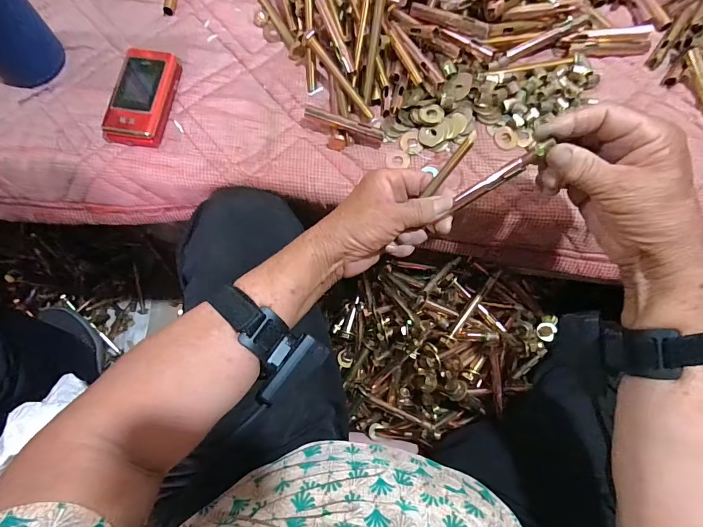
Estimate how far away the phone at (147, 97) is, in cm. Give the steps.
Edges: (155, 51), (127, 145)
Real size across the view ≈ 10.3 cm
Size in pixels = √((155 - 127)² + (145 - 51)²) = 98 px
Focal length ≈ 370 px
Depth = focal length · real size / size in pixels = 370 · 10.3 / 98 = 38.9 cm
